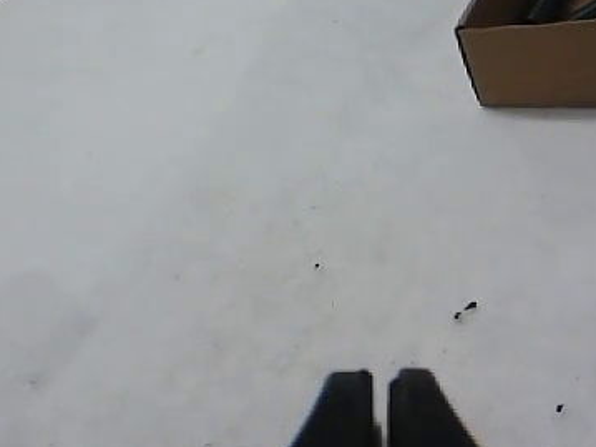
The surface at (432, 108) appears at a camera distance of 43.4 centimeters.
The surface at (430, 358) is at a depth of 32.3 centimeters.
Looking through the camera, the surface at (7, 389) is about 40.9 centimeters away.
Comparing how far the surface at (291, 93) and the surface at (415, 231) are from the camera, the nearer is the surface at (415, 231).
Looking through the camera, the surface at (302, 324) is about 36.3 centimeters away.
